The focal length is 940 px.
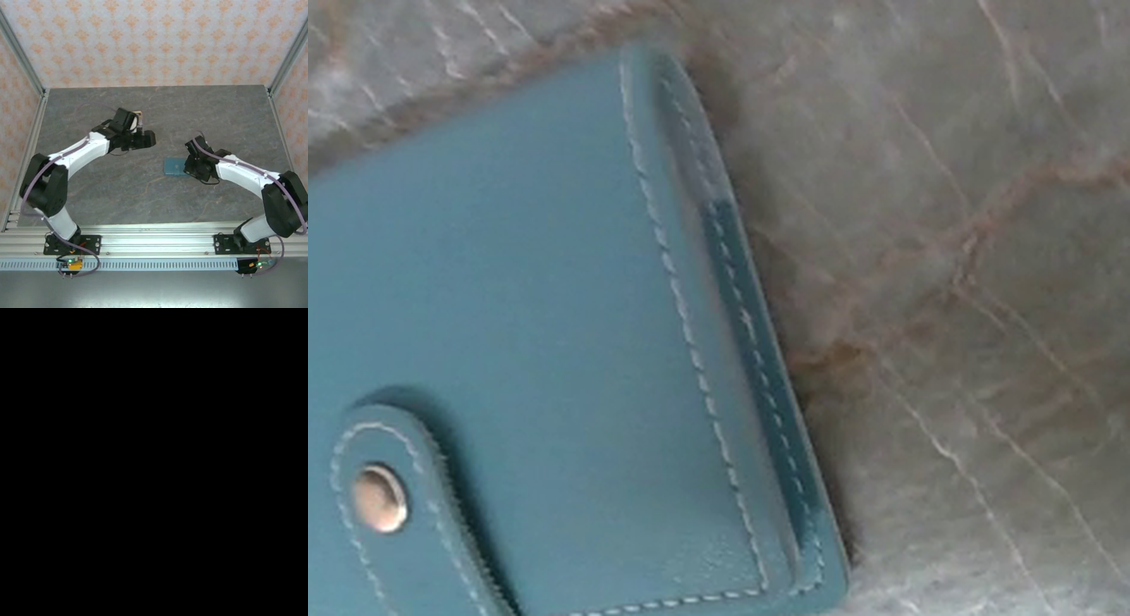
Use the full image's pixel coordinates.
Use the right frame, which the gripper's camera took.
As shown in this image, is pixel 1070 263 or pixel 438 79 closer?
pixel 1070 263

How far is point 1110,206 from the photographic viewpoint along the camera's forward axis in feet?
0.37

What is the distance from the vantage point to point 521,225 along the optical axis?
0.12m

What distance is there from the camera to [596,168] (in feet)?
0.38

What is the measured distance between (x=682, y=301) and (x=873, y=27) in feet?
0.14

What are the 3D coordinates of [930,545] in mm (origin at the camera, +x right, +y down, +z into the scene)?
(29, 33, 126)

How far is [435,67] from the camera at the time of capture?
5.59 inches

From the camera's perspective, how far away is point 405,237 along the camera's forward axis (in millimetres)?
126

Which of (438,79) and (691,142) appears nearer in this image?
(691,142)

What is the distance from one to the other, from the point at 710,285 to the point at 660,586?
4.0 centimetres

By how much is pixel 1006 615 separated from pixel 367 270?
0.10m

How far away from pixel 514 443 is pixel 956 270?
0.203 ft

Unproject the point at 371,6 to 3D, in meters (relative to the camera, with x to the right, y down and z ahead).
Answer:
(-0.053, -0.046, 0.144)

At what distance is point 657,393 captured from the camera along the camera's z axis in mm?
115

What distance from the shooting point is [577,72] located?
11.8 centimetres

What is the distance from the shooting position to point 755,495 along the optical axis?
0.374 feet

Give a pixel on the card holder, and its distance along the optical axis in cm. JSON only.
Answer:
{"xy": [453, 472], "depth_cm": 12.7}
